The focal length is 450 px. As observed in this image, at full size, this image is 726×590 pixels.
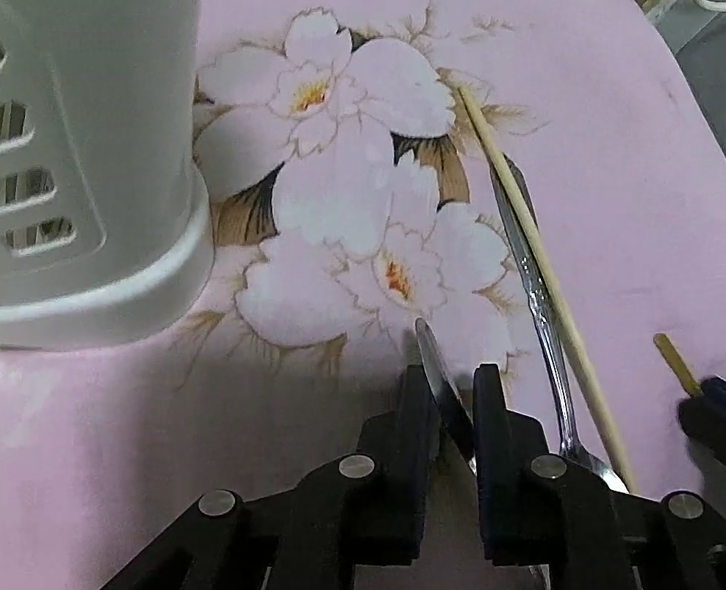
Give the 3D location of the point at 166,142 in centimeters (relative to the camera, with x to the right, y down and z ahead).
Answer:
(-3.8, -2.7, 7.6)

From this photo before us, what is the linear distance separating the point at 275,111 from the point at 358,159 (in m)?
0.035

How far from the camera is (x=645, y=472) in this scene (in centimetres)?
13.6

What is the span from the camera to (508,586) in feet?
0.364

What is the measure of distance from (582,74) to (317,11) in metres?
0.147

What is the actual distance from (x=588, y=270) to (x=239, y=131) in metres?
0.140

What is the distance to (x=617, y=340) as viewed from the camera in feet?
0.501

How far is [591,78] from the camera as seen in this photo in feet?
0.678

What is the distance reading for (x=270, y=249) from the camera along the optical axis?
130 millimetres

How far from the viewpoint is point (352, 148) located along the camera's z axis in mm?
150

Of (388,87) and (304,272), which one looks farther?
(388,87)

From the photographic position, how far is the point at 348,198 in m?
0.143

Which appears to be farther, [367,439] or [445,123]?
[445,123]

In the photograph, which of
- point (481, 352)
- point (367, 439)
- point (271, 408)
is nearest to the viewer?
point (367, 439)

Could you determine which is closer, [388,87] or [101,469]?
[101,469]

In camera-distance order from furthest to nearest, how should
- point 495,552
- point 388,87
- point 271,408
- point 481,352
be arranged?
point 388,87 > point 481,352 > point 271,408 > point 495,552

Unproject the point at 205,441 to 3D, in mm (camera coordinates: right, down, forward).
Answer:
(-42, 38, 109)

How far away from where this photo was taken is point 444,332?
5.35 inches

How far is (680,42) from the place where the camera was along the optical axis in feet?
2.059

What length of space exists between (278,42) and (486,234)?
0.112 m

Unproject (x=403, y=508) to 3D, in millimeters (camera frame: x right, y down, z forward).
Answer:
(6, 38, 74)

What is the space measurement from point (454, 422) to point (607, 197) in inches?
5.20

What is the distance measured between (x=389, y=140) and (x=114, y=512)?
0.483 ft
